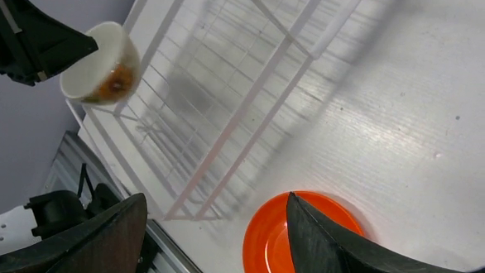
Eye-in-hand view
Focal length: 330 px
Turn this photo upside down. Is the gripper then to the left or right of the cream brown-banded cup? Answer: left
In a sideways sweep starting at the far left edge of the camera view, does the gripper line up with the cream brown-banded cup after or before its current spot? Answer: before
